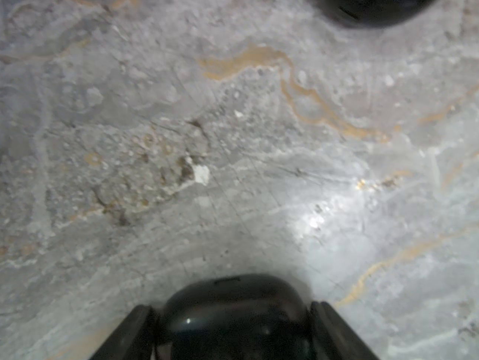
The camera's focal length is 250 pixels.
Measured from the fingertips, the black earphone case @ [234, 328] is 1.7 cm away.
